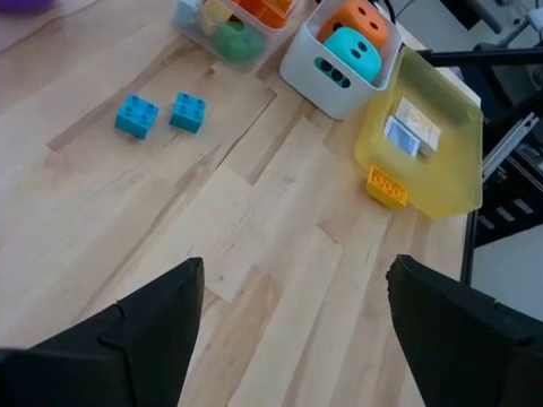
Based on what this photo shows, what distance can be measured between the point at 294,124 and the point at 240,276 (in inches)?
9.12

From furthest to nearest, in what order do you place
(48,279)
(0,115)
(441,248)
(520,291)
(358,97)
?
(520,291)
(441,248)
(358,97)
(0,115)
(48,279)

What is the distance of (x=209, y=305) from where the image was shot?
33.2 cm

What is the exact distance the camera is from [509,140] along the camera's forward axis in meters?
0.665

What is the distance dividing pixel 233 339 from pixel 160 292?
0.270m

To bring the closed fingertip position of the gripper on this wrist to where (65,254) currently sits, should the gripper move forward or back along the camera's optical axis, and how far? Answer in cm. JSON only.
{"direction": "forward", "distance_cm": 18.2}

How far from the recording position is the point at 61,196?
30.9cm

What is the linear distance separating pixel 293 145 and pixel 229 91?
10.7 cm

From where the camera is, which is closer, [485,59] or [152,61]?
[152,61]

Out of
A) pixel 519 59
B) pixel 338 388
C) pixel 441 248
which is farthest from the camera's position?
pixel 519 59

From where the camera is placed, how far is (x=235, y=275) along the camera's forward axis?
0.358 m

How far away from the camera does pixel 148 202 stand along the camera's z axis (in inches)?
13.62

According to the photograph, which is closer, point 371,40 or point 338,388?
point 338,388

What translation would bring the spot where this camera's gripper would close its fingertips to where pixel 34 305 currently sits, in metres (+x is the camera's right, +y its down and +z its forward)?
(-0.185, 0.056, 0.157)

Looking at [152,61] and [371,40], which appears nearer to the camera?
[152,61]

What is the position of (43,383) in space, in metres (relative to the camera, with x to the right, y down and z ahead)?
(-0.026, 0.020, 0.040)

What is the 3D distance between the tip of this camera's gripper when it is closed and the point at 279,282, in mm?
276

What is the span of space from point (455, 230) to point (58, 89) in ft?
1.837

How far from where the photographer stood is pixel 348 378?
369 millimetres

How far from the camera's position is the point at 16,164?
0.302 meters

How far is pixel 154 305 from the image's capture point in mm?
73

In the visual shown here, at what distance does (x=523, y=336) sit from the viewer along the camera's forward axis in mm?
61

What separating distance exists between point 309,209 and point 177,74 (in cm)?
22.6

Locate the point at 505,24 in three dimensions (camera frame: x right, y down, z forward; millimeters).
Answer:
(617, -474, 979)

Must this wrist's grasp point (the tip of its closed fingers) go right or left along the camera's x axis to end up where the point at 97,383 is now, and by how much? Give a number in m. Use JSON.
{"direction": "left", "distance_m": 0.032}

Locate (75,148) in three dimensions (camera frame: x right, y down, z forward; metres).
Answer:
(-0.182, -0.051, 0.333)

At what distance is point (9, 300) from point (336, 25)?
530 mm
